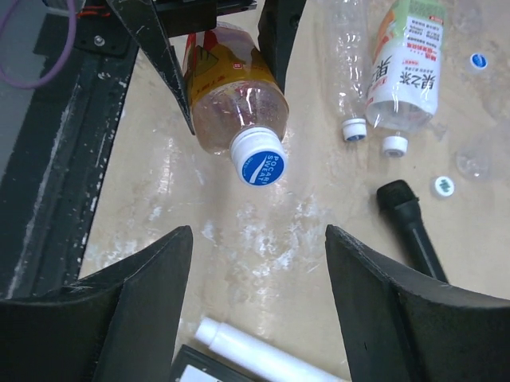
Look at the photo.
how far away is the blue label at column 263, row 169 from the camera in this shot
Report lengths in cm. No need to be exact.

18 centimetres

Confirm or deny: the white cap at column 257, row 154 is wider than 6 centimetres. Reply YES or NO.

NO

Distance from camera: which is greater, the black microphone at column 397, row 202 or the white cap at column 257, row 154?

the black microphone

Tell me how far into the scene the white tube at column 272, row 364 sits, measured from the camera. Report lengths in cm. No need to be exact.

33 centimetres

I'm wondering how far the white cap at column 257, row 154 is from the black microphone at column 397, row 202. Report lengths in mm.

272 millimetres

